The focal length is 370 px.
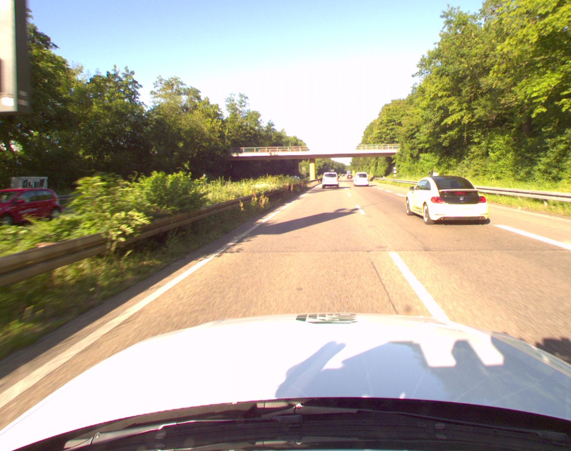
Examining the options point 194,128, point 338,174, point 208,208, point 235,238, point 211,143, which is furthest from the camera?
point 211,143

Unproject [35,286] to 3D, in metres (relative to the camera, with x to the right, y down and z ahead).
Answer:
(-2.97, 0.68, 4.90)

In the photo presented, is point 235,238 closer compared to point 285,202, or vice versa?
point 235,238

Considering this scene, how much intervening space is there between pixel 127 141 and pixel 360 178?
2549 cm

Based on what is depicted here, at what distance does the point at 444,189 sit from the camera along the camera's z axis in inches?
385

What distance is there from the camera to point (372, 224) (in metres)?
10.8

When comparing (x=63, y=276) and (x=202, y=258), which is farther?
(x=202, y=258)

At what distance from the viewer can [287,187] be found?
79.0 feet

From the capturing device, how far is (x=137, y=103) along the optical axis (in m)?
36.9

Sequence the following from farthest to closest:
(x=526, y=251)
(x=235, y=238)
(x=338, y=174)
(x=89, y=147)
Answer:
(x=338, y=174) > (x=89, y=147) > (x=235, y=238) > (x=526, y=251)

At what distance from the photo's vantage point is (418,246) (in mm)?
7572

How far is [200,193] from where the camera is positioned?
908 cm

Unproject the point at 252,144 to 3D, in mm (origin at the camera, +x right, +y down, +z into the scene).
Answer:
(-6868, -17413, 79349)

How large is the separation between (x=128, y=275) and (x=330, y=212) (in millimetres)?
9858

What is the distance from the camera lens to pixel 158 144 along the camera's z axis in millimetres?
40107

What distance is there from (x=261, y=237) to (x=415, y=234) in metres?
3.81

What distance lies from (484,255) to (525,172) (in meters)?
17.3

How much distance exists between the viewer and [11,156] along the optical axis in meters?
25.1

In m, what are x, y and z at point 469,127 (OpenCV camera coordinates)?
(15.51, -8.02, 28.78)

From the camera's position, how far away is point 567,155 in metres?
16.6

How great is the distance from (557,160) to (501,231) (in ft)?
39.1

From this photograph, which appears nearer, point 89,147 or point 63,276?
point 63,276

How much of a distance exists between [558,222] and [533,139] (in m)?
13.2
